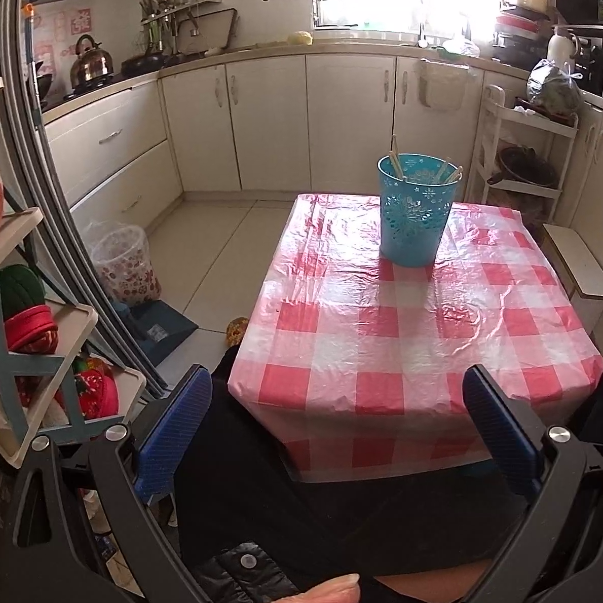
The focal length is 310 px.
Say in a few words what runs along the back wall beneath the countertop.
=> White kitchen cabinets
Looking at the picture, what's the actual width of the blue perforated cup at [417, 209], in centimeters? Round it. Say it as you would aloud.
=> eleven centimetres
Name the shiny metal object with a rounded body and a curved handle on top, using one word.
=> Kettle
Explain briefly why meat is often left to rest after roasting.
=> Resting lets the juices settle back through the meat so it stays moist when cut.
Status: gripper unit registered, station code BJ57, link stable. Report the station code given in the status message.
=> Station code BJ57
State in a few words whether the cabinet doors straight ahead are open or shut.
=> They are shut
